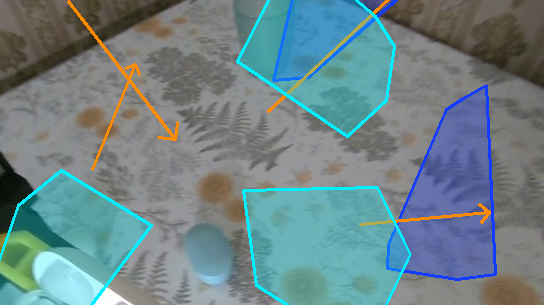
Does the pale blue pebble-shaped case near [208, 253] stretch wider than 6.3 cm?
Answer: No
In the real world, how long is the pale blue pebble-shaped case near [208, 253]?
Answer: 6.1 cm
